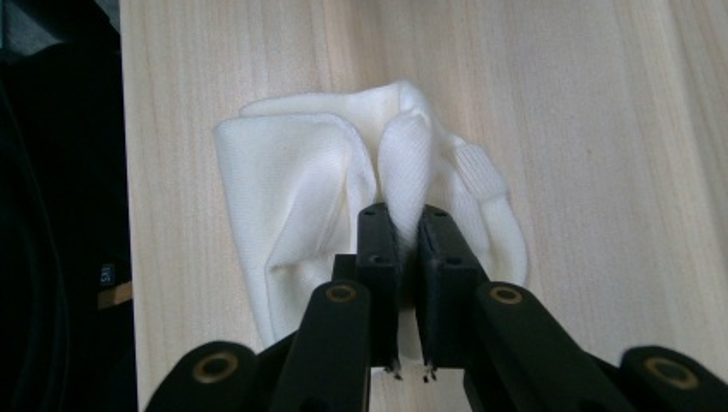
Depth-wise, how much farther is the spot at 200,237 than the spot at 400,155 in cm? 5.5
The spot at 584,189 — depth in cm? 12.6
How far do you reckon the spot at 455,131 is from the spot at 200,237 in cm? 10.3
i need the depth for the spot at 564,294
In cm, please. 12.4
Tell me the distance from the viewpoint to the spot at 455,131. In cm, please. 13.4
